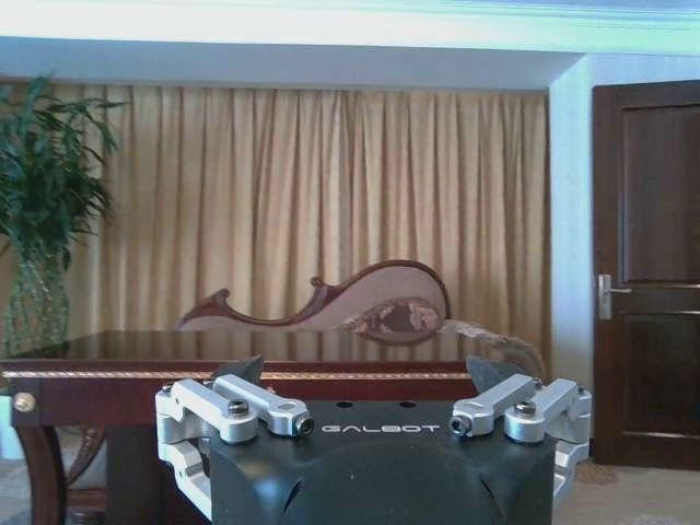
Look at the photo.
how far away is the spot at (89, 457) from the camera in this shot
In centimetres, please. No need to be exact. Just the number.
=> 161
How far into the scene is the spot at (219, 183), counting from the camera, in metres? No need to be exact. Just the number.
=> 3.13
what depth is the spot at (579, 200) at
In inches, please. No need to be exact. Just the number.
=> 98
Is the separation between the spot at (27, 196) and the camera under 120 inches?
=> yep
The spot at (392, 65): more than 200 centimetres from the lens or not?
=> yep
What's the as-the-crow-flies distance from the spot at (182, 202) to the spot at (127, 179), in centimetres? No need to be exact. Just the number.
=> 43
